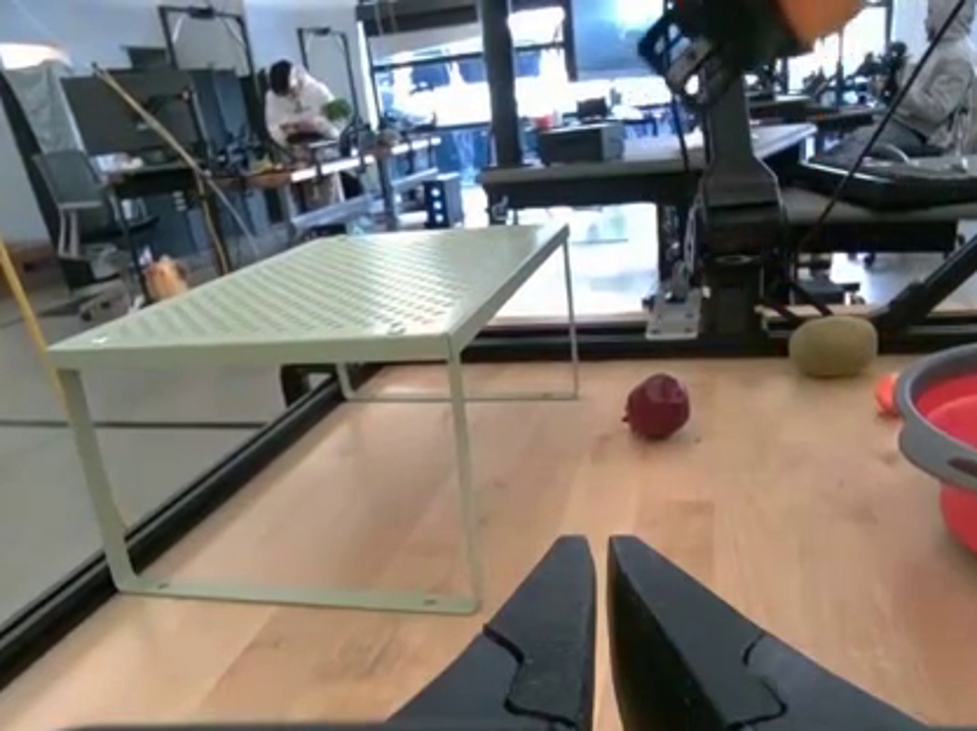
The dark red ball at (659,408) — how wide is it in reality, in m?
Approximately 0.046 m.

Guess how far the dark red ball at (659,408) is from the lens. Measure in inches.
I'd estimate 22.0 in.

